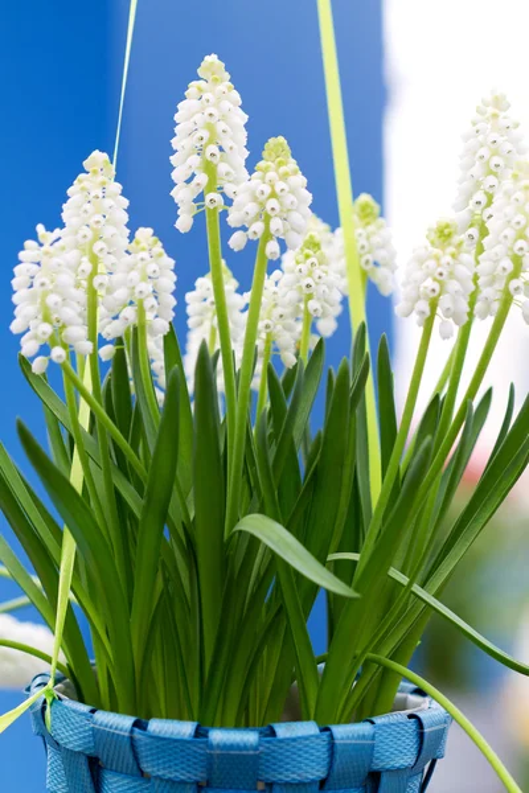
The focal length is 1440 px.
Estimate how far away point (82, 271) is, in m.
0.419
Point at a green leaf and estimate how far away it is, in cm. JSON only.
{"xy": [209, 498], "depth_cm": 40.6}
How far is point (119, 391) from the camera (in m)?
0.482
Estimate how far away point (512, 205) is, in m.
0.417
